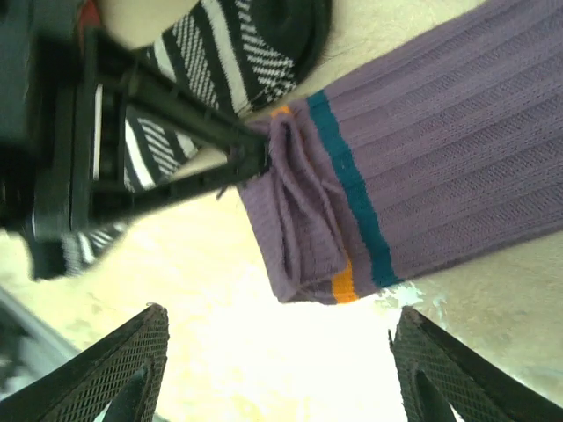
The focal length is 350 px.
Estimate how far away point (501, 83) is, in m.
0.13
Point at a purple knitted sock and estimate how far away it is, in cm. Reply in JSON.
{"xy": [419, 166], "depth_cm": 13.6}
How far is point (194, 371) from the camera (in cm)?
20.6
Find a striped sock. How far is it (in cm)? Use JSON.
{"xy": [223, 52], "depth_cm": 19.2}
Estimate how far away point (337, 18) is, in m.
0.16
